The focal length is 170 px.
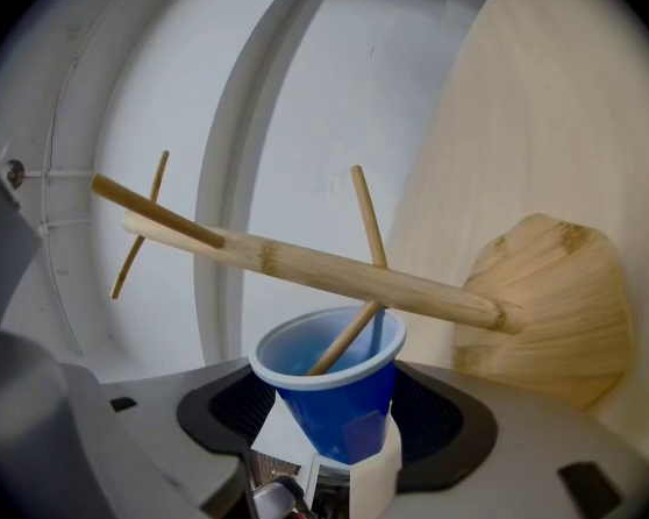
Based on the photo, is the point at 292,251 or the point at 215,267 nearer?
the point at 292,251

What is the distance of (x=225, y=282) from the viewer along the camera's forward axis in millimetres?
814

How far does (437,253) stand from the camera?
24.8 cm

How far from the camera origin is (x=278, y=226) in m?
0.710

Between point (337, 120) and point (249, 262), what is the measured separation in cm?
73.6

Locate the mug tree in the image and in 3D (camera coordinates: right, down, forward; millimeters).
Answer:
(341,275), at (8, 8, 86)

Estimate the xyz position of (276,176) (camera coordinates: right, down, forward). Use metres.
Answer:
(-0.196, -0.337, 0.669)

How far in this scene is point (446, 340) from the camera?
0.170 metres

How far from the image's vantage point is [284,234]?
0.713 meters

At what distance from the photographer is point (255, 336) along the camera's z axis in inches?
33.78

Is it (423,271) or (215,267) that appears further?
(215,267)

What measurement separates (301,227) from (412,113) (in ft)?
2.070

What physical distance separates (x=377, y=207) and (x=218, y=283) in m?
0.826

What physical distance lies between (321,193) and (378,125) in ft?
1.136

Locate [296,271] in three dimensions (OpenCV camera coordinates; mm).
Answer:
(-14, 6, 88)

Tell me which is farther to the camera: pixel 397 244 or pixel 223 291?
pixel 223 291

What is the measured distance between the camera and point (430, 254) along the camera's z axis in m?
0.271

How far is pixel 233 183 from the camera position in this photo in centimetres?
70.2

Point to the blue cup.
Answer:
[329, 377]
